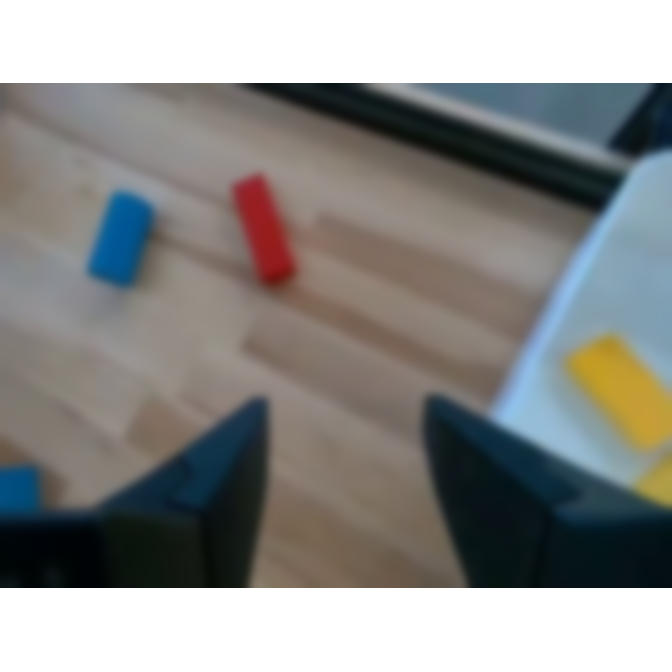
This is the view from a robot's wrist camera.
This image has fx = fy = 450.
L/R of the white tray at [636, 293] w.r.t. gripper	right
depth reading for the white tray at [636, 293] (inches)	11
